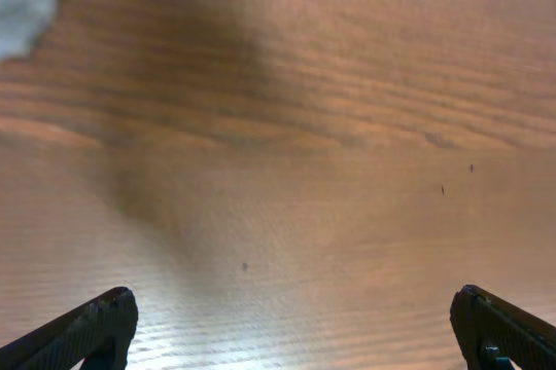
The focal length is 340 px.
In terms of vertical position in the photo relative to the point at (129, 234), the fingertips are further down.
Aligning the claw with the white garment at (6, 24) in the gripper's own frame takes 16 centimetres to the left and 7 centimetres up.
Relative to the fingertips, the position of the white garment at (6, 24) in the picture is higher.
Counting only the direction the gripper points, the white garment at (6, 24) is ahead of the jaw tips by 13 centimetres.
